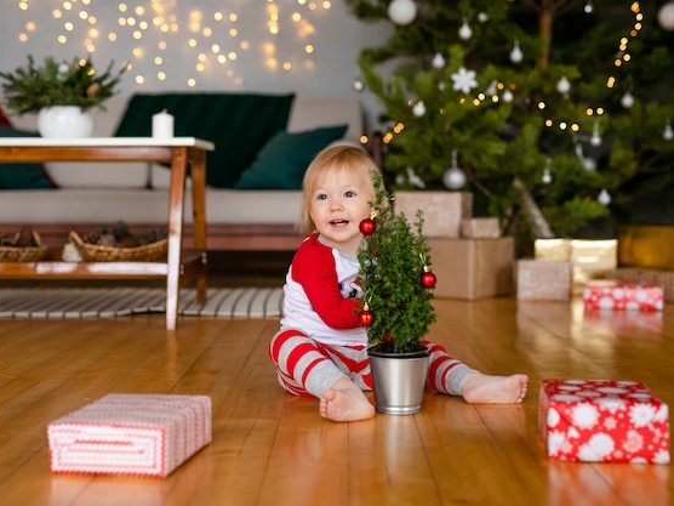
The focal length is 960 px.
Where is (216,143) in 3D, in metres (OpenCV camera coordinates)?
(-0.55, -0.50, 4.40)

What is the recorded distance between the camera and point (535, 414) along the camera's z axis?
168 centimetres

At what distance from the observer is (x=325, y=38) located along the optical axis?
194 inches

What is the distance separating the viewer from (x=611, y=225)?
191 inches

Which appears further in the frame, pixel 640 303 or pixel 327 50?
pixel 327 50

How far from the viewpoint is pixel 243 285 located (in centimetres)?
401

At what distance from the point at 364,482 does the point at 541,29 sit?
3.31 meters

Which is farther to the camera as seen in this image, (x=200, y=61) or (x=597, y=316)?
(x=200, y=61)

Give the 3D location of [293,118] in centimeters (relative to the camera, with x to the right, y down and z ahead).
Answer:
(-20, -64, 457)

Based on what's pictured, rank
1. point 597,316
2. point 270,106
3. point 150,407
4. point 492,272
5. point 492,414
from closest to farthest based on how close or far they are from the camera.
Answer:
1. point 150,407
2. point 492,414
3. point 597,316
4. point 492,272
5. point 270,106

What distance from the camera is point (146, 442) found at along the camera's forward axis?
1.30 m

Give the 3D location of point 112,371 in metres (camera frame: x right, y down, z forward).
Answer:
(-0.49, 0.26, 2.10)

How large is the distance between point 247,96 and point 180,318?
1876 millimetres

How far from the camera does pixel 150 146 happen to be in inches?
111

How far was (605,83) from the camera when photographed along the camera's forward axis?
4.13 metres

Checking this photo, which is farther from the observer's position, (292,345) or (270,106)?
(270,106)

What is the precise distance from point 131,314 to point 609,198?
6.84ft

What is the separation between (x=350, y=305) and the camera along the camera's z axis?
5.98 feet

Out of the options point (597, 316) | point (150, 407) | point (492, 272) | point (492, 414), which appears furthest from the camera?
point (492, 272)

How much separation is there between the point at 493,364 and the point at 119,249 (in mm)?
1261

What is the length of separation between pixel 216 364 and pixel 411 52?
8.12 ft

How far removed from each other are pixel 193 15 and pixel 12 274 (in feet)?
7.90

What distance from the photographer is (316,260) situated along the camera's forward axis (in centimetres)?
187
